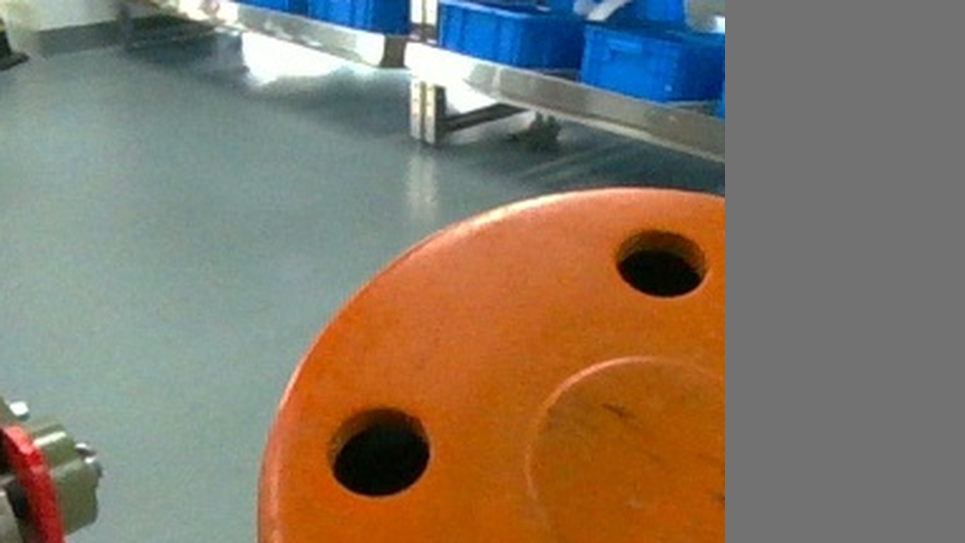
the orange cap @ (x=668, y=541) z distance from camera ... 0.060 m
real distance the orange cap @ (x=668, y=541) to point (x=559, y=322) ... 0.016 m
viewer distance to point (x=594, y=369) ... 0.064 m
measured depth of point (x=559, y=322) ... 0.066 m
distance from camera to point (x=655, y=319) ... 0.066 m
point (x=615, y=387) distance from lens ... 0.064 m
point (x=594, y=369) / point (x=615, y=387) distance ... 0.002 m
